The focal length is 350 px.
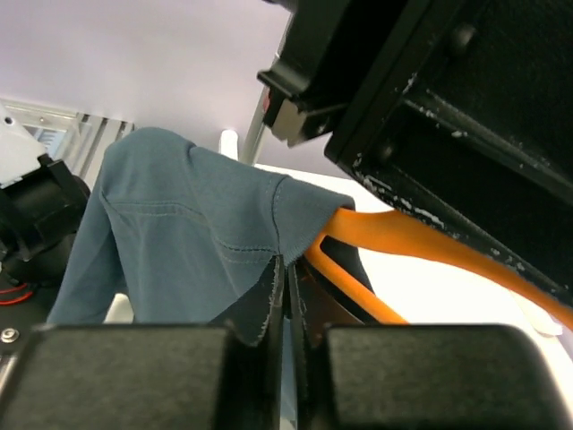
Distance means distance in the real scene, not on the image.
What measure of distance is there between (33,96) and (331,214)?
0.651m

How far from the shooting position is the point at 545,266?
0.082 meters

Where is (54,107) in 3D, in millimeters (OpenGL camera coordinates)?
(-396, 188, -582)

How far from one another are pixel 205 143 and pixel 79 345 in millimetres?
671

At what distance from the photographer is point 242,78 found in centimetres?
58.1

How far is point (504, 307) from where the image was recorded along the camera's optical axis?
60.7cm

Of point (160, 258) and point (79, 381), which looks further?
point (160, 258)

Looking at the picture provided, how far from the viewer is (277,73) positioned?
0.080m

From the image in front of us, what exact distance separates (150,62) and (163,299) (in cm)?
47.4

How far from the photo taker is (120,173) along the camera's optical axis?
0.191 meters

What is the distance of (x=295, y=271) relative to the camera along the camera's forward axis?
4.77 inches

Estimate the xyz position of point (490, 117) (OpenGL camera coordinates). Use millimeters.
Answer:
(45, 23, -79)

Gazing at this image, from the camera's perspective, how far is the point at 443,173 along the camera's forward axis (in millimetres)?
87

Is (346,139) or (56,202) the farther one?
(56,202)

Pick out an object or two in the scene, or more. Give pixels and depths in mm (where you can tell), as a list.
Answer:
- t-shirt [171,216]: 182 mm
- hanger [403,235]

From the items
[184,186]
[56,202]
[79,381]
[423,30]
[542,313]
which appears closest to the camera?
[79,381]

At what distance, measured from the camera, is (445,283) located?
602 millimetres
